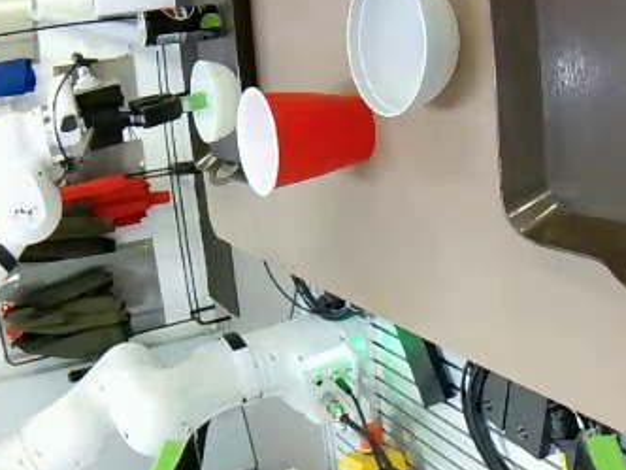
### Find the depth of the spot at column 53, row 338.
~4.08 metres

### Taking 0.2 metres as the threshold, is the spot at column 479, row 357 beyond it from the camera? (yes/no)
Yes

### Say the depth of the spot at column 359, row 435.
~1.04 metres

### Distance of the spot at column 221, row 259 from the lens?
~4.42 metres

